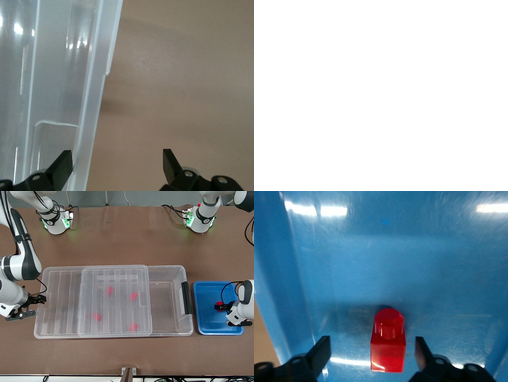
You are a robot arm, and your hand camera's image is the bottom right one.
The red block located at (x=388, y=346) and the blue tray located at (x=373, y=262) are 7.4 cm apart.
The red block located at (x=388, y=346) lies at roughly 13.5 cm from the camera.
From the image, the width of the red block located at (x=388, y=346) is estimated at 3.1 cm.
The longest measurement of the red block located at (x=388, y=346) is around 6.1 cm.
